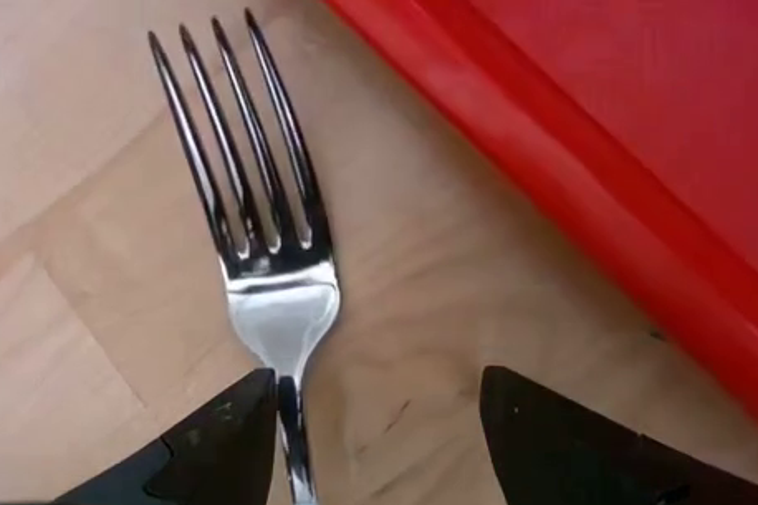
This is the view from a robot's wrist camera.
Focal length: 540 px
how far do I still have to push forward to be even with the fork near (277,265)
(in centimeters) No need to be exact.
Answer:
2cm
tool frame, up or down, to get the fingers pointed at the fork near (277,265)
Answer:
up
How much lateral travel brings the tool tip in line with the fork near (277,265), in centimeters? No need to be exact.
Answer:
2cm to the left
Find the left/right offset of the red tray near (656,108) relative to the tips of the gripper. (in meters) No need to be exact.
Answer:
0.06m to the right
